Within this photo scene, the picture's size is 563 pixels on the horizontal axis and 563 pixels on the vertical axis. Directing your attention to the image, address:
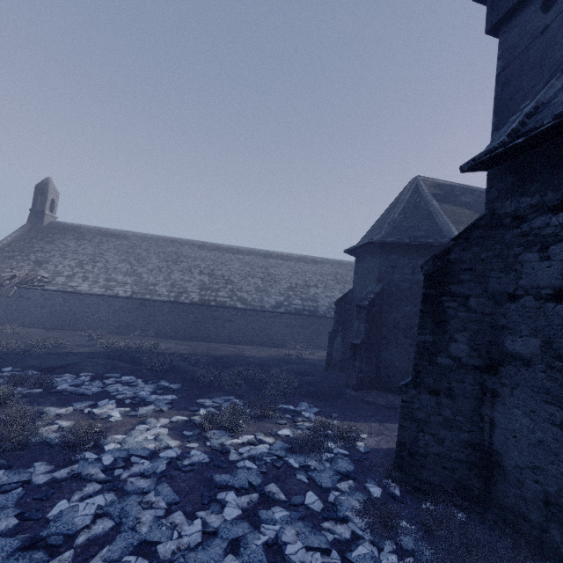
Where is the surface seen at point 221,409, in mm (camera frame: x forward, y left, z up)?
(9469, 2027, -4305)

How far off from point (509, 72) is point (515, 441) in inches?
421

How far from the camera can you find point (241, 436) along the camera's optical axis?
25.0 feet

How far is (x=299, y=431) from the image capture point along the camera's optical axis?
8273 millimetres

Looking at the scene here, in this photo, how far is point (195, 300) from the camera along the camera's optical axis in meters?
22.9

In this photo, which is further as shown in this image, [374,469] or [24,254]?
[24,254]

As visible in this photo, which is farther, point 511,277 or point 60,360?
point 60,360

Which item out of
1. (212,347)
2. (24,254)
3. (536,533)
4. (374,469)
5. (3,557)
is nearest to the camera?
(3,557)

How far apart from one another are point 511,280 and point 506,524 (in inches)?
173

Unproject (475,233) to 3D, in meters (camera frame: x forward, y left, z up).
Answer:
(5.96, -4.11, 1.02)

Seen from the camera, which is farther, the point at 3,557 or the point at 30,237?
the point at 30,237

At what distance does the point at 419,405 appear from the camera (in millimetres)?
6152

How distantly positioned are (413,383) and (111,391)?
31.8 feet

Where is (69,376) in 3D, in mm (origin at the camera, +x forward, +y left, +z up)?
(10805, 8154, -3663)

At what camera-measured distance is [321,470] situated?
6.45 meters

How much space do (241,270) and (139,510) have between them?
23.2 meters

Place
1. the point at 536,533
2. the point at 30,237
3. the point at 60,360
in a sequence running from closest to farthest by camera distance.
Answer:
the point at 536,533 → the point at 60,360 → the point at 30,237

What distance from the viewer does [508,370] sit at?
17.4 feet

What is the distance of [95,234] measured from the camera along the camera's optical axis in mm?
26812

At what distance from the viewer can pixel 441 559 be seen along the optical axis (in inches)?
167

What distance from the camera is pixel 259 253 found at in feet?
99.1

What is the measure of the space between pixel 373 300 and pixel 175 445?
10.3m

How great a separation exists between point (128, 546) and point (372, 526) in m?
3.96
